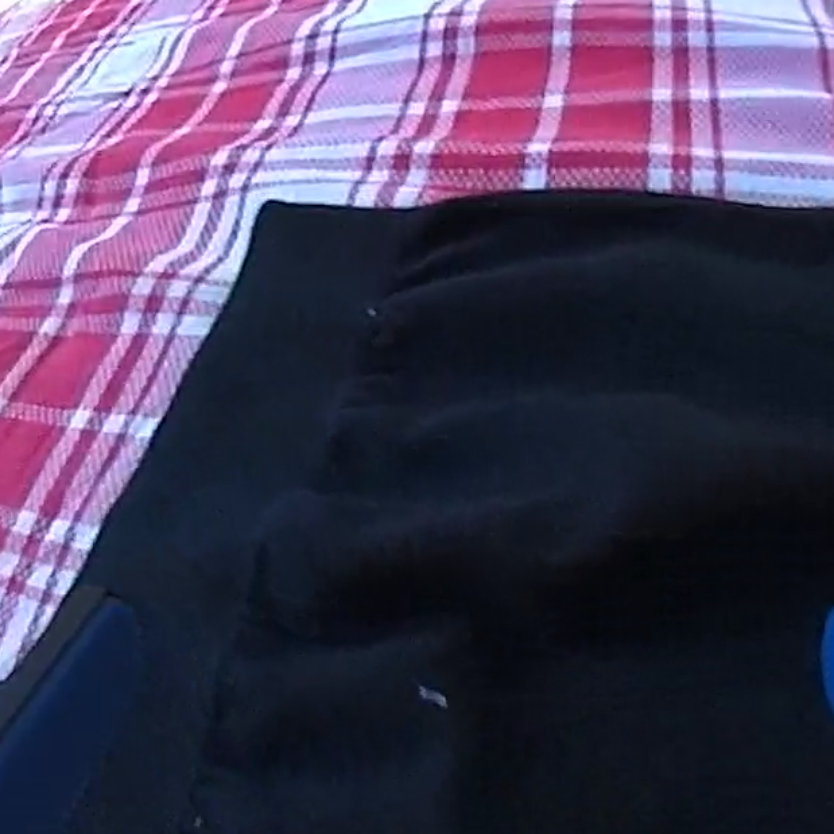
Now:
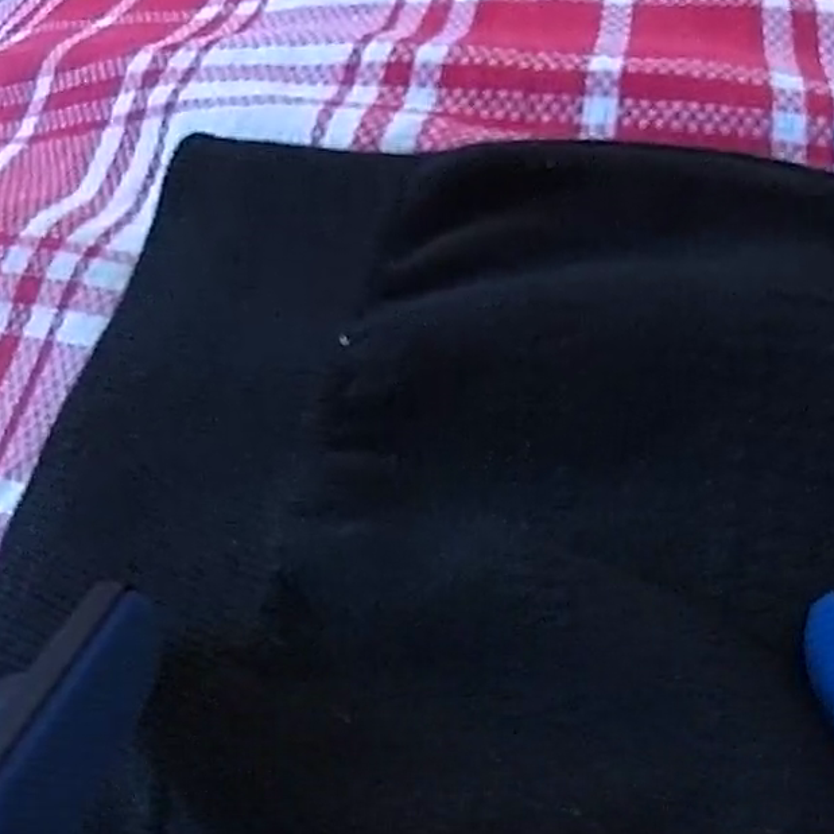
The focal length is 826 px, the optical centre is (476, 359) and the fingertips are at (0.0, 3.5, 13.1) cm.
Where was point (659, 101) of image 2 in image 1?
[573, 169]
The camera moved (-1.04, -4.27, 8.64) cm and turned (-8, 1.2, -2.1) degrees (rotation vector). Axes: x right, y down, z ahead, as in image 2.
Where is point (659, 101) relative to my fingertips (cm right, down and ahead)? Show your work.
Match in image 1: (573, 169)
Lens distortion: small
Corrected for the turn = (573, 169) rotated by (8, -1.2, 2.1) degrees = (569, 47)
Parallax in x = 569 - 659 = -90 px
Pixels from centre = 569 - 476 = 93 px
Depth = (focal length × move right - pixels from centre × move ahead) / parallax = (826 × (-1.04) - 93 × 8.64) / (-90) = (-859.04 - 803.52) / (-90) = -1662.56 / (-90) = 18.5 cm
Right of the camera ≈ 4.3 cm
Down from the camera ≈ -6.1 cm
Offset = (right, down, depth) - fingertips = (4.3, -6.1, 18.5) - (0.0, 3.5, 13.1) = (4.3, -9.6, 5.4) cm
If I closed now, would that point be between the fingertips? no
